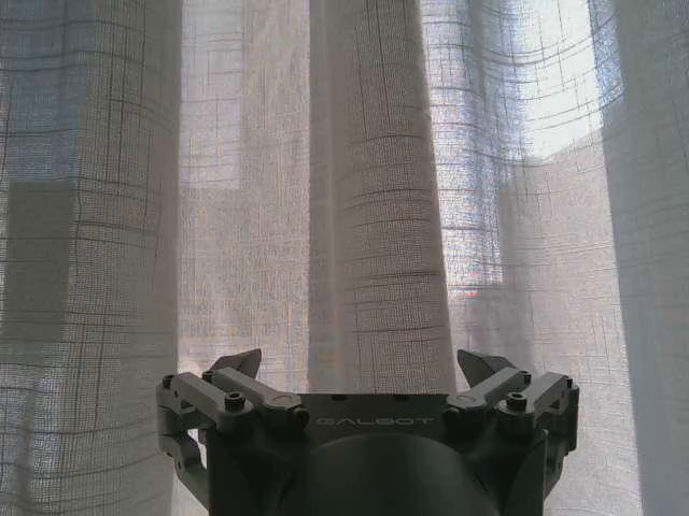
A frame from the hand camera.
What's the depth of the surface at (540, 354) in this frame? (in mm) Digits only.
236

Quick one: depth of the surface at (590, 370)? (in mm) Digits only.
237

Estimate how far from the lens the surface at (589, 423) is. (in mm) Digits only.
231

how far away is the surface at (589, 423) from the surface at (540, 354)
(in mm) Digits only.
45

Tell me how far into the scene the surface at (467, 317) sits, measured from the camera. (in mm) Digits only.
230

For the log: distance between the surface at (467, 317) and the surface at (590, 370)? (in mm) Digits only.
79

